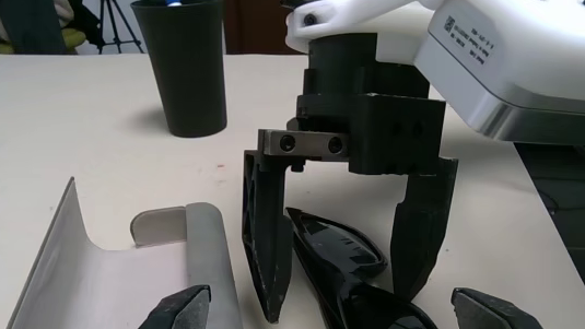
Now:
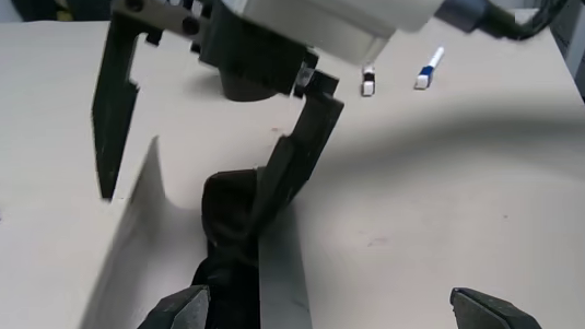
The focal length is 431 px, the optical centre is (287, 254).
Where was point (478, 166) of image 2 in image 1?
hidden
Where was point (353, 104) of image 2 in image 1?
hidden
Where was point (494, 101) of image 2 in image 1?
hidden
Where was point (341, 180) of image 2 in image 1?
hidden
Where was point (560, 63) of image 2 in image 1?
hidden
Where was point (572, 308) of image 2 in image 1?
out of view
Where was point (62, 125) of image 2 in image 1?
out of view
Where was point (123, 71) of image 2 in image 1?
moved
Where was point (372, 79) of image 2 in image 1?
hidden
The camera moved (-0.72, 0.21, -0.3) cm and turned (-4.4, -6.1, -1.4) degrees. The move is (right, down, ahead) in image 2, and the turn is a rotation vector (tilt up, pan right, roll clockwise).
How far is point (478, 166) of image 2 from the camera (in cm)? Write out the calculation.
In image 1: hidden, so can't triangulate
Depth by eye ≈ 29.4 cm
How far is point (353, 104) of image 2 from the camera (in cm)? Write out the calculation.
In image 1: hidden, so can't triangulate
Depth by eye ≈ 39.6 cm
